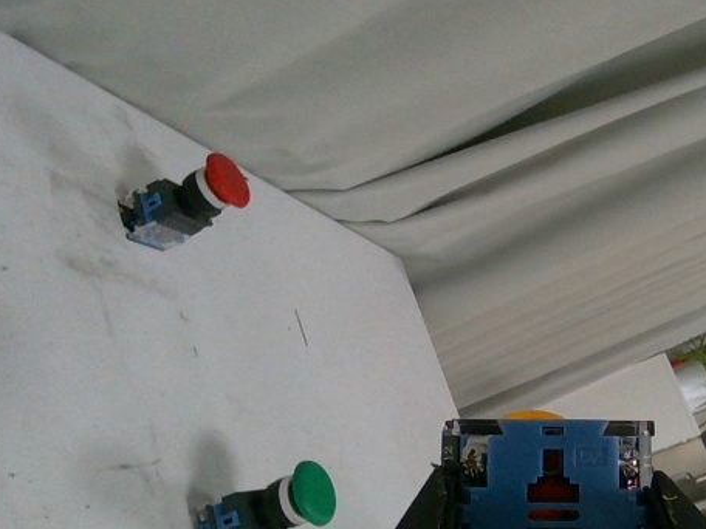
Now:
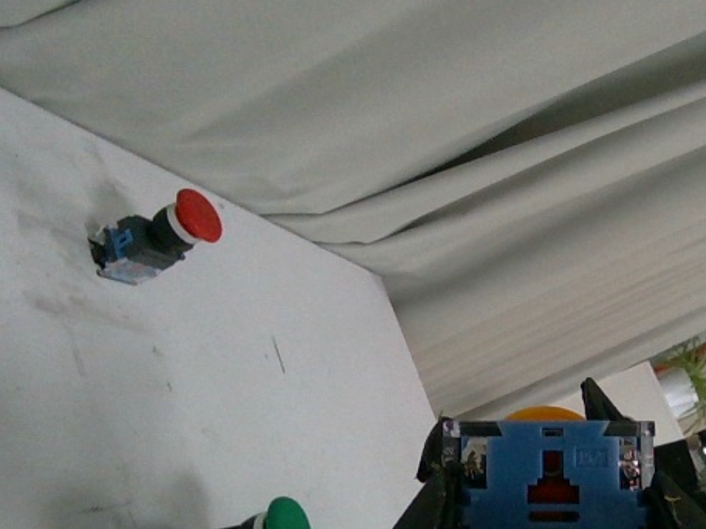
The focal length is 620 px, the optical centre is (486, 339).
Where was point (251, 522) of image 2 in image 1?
[277, 485]
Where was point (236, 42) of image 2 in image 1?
[267, 5]
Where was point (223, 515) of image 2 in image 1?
[249, 478]
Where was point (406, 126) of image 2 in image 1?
[432, 99]
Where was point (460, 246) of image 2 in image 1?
[481, 228]
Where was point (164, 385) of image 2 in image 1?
[191, 350]
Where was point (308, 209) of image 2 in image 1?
[332, 184]
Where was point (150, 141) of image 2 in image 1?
[179, 109]
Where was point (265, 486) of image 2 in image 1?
[289, 453]
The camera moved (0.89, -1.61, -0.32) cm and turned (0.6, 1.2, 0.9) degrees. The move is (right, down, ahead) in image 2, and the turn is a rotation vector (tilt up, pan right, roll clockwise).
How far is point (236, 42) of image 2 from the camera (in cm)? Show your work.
Match in image 1: (267, 5)
Lens distortion: small
Corrected for the turn = (267, 5) rotated by (-0.6, -1.2, -0.9) degrees = (248, 14)
Disparity in y = 14 - 42 = -28 px
Pixels from centre = 14 - 339 = -325 px
Depth = (focal length × move down - pixels from centre × move ahead) / disparity = (620 × (-1.61) - (-325) × (-0.32)) / (-28) = (-998.2 - 104) / (-28) = -1102.2 / (-28) = 39.4 cm
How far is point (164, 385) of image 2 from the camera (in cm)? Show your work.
Match in image 1: (191, 350)
Lens distortion: small
Corrected for the turn = (191, 350) rotated by (-0.6, -1.2, -0.9) degrees = (175, 361)
Disparity in y = 361 - 385 = -24 px
Pixels from centre = 361 - 339 = 22 px
Depth = (focal length × move down - pixels from centre × move ahead) / disparity = (620 × (-1.61) - 22 × (-0.32)) / (-24) = (-998.2 - (-7.04)) / (-24) = -991.16 / (-24) = 41.3 cm
